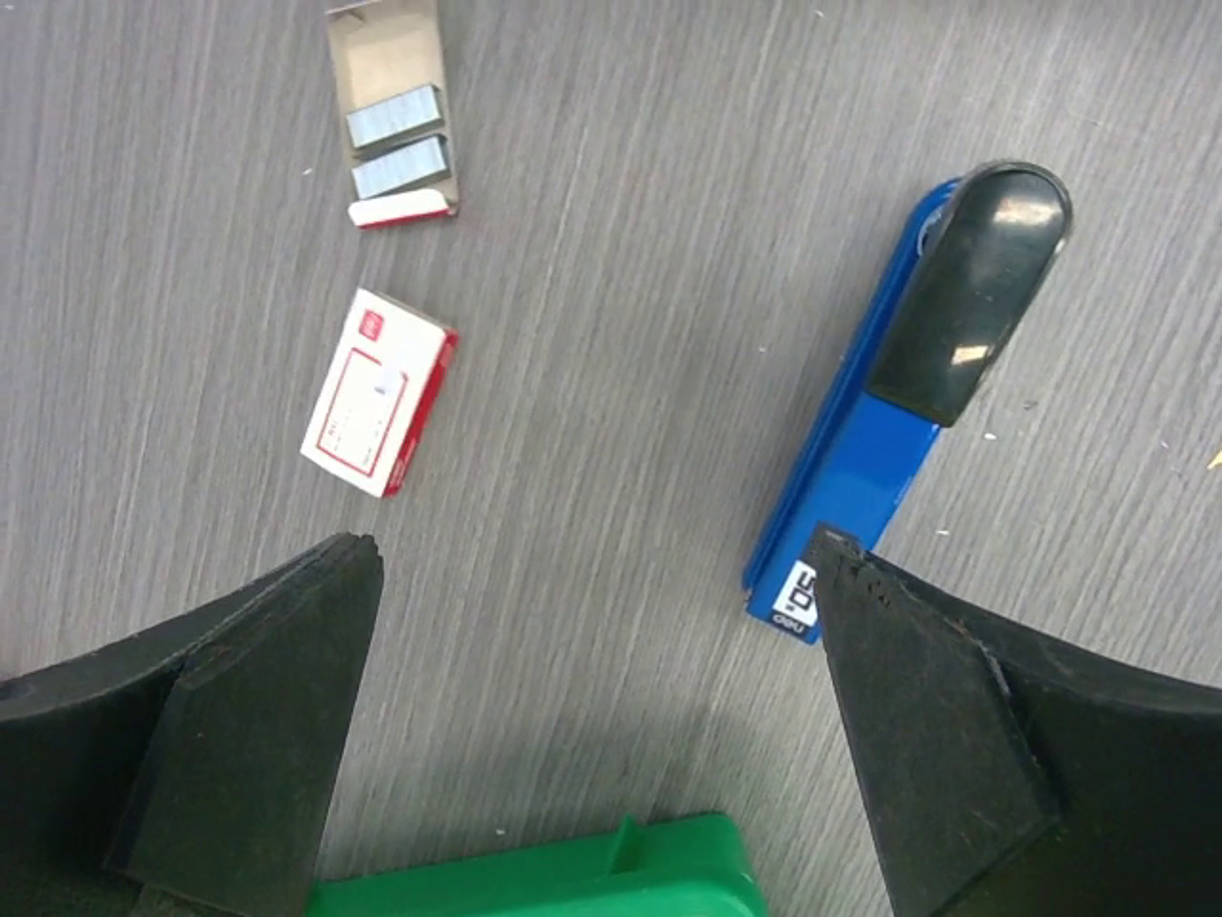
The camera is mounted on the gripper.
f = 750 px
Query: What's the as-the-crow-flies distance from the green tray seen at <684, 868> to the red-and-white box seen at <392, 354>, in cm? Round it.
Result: around 20 cm
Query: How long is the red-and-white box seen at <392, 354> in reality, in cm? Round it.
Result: around 7 cm
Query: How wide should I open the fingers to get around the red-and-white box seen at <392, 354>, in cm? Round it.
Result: around 4 cm
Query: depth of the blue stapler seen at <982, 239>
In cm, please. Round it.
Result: around 18 cm
